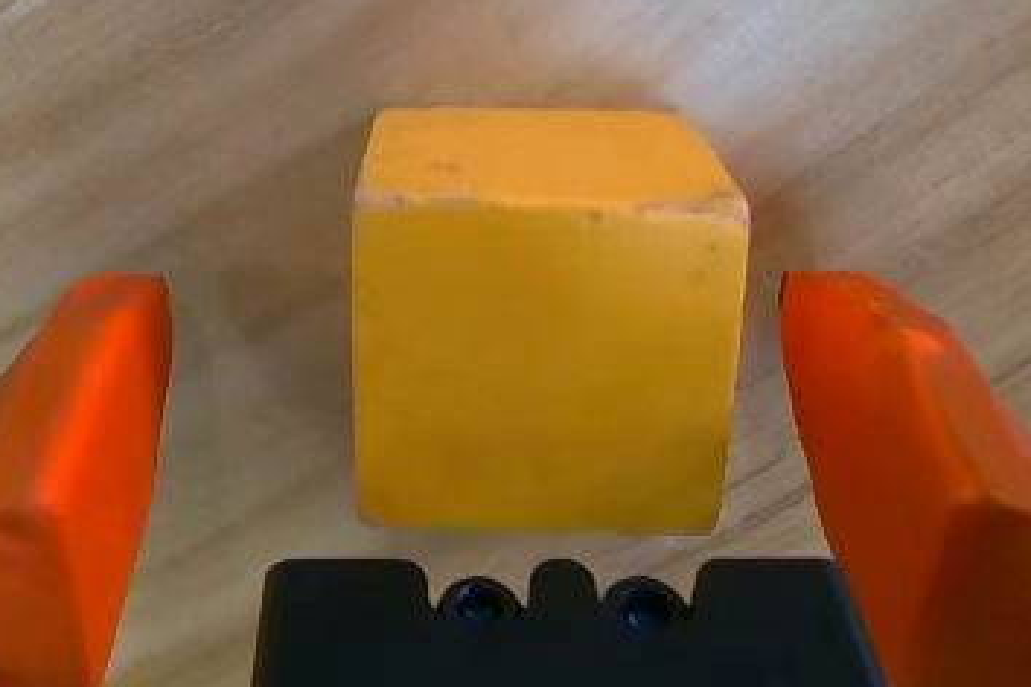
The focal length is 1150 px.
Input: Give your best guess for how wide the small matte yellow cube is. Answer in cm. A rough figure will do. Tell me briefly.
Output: About 4 cm.
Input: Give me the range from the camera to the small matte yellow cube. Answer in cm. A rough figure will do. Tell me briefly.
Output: About 12 cm.
